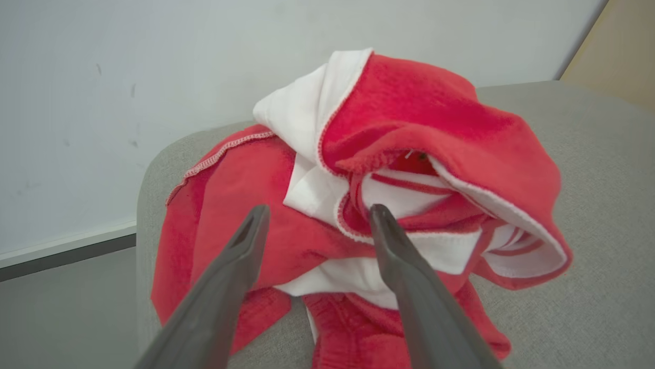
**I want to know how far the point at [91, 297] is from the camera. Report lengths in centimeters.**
The depth is 45 cm.

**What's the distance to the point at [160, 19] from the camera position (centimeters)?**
The point at [160, 19] sits about 36 cm away.

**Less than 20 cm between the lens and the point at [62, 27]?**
no

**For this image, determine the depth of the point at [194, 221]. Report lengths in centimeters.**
Somewhere near 17 cm.

